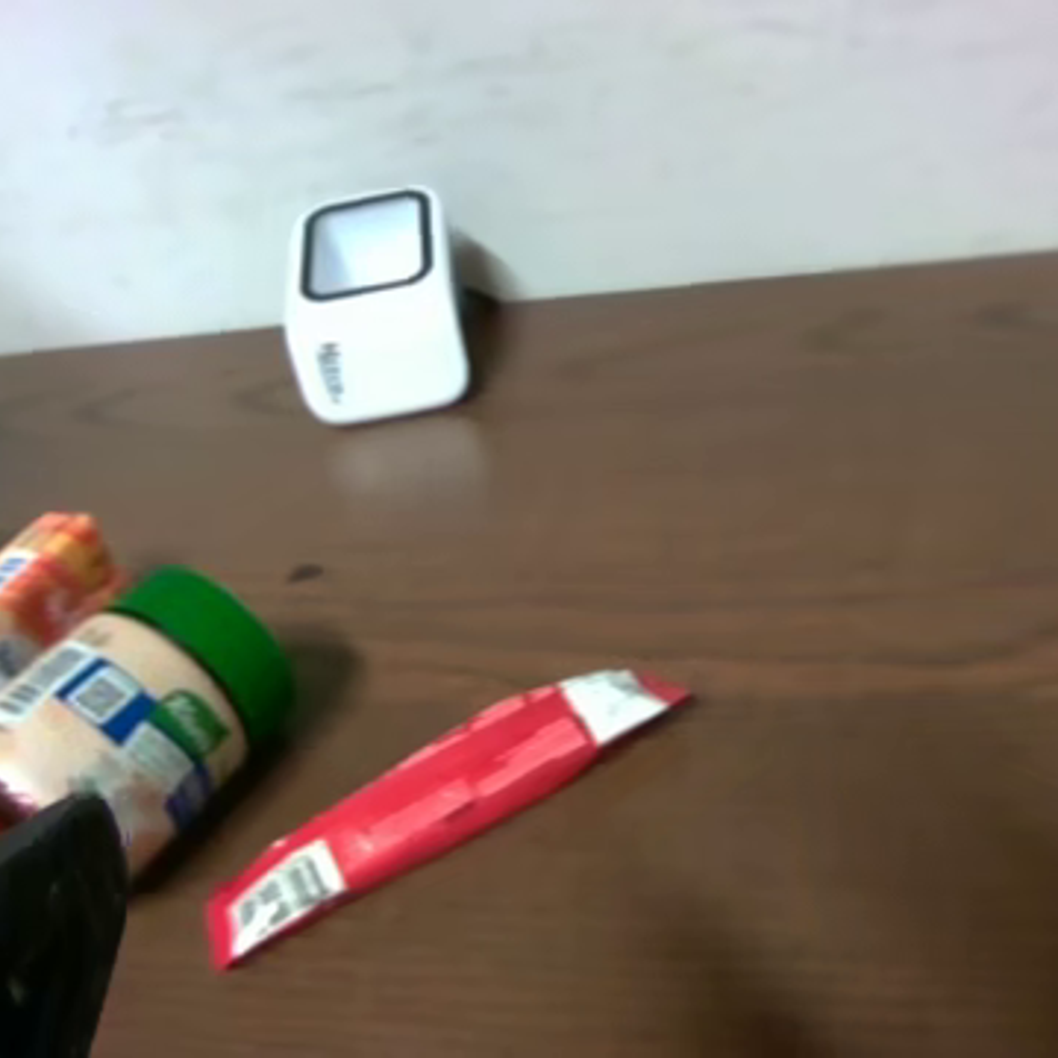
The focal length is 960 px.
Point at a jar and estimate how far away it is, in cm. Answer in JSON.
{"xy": [136, 715], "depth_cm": 26.6}
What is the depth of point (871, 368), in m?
0.459
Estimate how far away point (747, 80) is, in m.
0.499
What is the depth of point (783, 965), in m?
0.233
